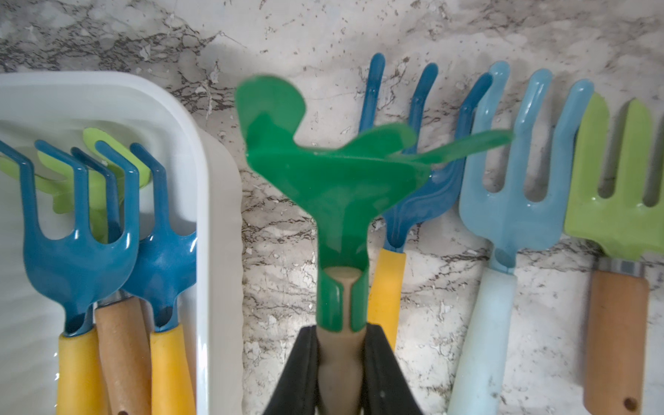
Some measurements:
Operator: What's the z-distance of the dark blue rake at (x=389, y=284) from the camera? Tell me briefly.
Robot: Approximately 15.5 centimeters.
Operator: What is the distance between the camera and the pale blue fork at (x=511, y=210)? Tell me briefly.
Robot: It's about 15.8 centimeters away.
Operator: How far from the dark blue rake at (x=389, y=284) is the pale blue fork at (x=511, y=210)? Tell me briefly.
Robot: About 8.9 centimeters apart.
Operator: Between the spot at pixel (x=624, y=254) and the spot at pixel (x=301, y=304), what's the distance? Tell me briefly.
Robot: About 20.6 centimeters.
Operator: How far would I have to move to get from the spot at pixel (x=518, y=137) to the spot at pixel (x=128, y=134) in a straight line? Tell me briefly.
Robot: Just about 26.1 centimeters.
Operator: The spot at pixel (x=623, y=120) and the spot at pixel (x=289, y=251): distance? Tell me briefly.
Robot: 23.3 centimeters
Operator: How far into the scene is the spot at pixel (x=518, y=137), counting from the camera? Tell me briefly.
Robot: I'd say 16.0 centimeters.
